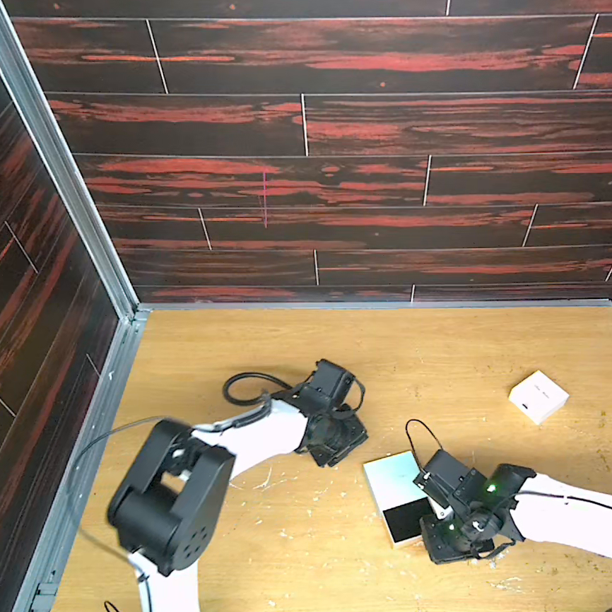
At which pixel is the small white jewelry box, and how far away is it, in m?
(538, 398), 1.030 m
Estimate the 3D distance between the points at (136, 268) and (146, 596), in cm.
79.9
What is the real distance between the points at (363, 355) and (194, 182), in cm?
48.5
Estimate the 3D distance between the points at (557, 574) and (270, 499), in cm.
49.9
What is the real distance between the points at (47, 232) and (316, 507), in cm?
70.2
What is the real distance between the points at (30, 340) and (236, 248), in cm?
43.0
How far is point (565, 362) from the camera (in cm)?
112.6
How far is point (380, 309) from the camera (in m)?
1.214
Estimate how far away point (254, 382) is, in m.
0.937
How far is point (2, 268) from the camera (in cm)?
82.3
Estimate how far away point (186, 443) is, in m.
0.545
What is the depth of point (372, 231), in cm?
108.4
